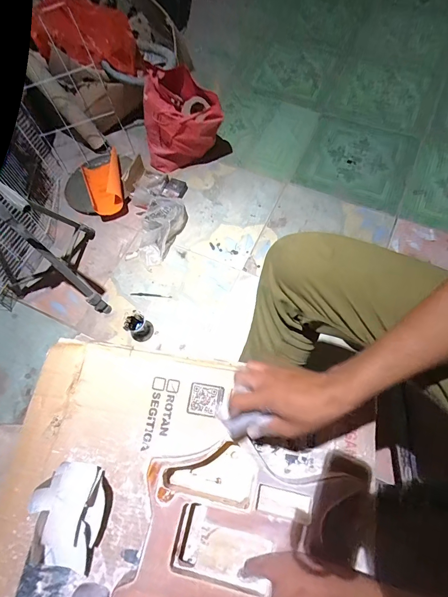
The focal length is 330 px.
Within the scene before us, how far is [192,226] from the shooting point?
1164 millimetres

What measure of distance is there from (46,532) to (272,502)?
1.008 feet

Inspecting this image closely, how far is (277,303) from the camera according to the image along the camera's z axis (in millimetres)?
506

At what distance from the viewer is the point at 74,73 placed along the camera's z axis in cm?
113.7

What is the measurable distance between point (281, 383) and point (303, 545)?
20.9 centimetres

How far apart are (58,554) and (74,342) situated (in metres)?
0.294

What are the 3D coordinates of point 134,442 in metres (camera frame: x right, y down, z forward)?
(-0.136, 0.218, 0.506)

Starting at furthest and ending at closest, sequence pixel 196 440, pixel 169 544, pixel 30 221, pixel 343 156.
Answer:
pixel 343 156 → pixel 30 221 → pixel 196 440 → pixel 169 544

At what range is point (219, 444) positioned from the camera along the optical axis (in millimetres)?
466

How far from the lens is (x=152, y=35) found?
4.773 ft

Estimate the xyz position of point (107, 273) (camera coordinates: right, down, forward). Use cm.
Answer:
(-39.3, -8.5, 112.4)

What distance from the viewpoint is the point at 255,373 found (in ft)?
1.418

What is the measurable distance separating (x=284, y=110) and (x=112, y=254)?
0.931m

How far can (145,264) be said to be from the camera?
112.4 cm

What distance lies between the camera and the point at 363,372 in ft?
1.211

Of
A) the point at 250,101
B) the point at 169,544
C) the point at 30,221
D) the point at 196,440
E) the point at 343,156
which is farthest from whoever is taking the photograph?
the point at 250,101

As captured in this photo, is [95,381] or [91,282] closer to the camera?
[95,381]

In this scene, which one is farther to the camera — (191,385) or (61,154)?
(61,154)

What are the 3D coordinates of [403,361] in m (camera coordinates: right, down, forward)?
(0.190, 0.067, 0.353)

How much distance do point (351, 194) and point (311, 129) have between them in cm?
35.8

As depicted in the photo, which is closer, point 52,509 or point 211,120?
point 52,509

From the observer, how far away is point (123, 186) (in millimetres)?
1138

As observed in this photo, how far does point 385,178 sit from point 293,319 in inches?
37.26
